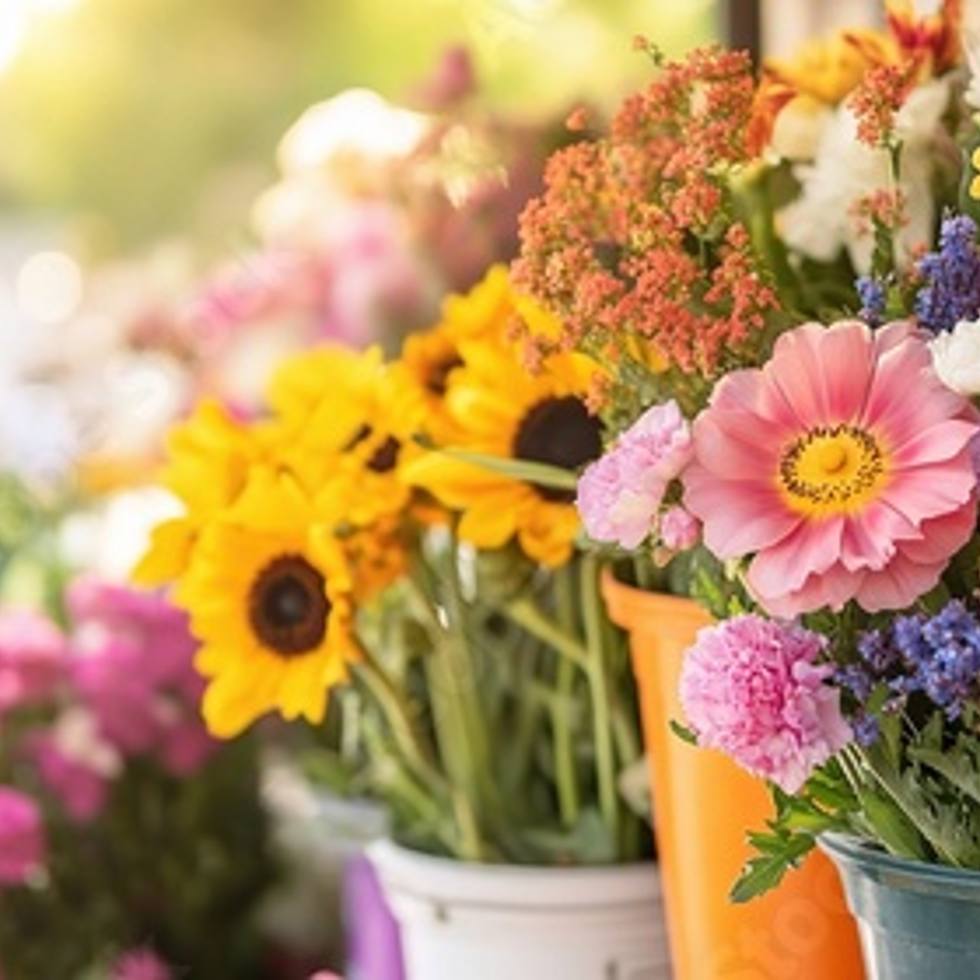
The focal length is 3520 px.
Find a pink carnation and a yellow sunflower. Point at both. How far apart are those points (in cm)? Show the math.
Pink carnation: at (764, 698), depth: about 118.9 cm
Yellow sunflower: at (519, 435), depth: about 147.2 cm
Gap across the image: about 12.9 cm
Depth gap = 147.2 - 118.9 = 28.3 cm
Distance = sqrt(gap across the image^2 + depth gap^2) = sqrt(12.9^2 + 28.3^2) = 31.1 cm
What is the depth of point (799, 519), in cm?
119.0
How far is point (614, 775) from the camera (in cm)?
152.9
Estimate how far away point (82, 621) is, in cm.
206.0
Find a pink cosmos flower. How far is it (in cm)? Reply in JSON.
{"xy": [834, 470], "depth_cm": 119.5}
